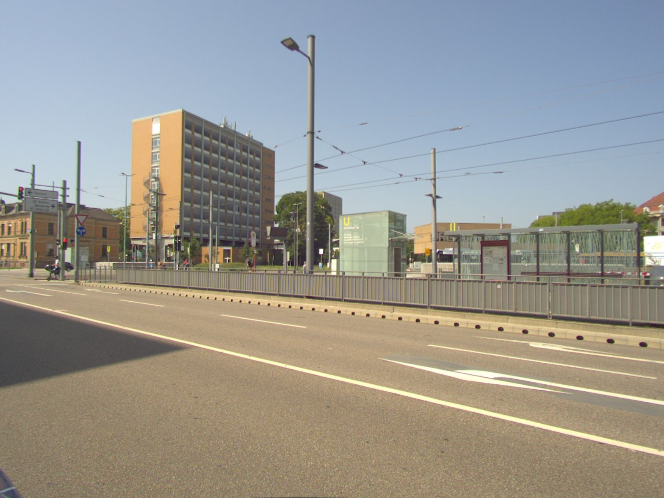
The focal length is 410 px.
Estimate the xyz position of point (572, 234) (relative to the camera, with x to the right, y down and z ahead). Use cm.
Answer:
(1042, -62, 1884)

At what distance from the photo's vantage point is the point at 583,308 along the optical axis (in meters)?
9.26

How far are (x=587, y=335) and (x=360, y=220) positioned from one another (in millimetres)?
17752

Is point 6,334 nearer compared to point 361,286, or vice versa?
point 6,334

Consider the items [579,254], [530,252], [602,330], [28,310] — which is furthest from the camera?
[530,252]

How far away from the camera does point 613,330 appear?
28.9ft

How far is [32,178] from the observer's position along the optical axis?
106 ft

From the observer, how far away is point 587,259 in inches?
734

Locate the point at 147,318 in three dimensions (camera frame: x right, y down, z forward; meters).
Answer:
(-4.60, 1.69, 10.02)

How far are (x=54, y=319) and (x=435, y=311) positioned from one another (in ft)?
31.1

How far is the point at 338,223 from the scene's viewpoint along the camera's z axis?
26.6 meters

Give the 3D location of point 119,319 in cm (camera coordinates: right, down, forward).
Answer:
(-513, 167, 967)

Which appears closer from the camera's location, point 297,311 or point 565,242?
point 297,311

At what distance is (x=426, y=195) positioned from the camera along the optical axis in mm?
21989

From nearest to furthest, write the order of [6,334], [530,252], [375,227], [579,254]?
[6,334] → [579,254] → [530,252] → [375,227]

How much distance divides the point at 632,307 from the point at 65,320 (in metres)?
12.3

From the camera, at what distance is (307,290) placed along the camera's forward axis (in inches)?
548

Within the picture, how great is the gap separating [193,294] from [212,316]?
277 inches

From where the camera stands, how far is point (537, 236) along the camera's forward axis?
1962 cm

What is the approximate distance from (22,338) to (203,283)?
10.1 m

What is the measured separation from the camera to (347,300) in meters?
12.9

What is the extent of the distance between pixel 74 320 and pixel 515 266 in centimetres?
1840
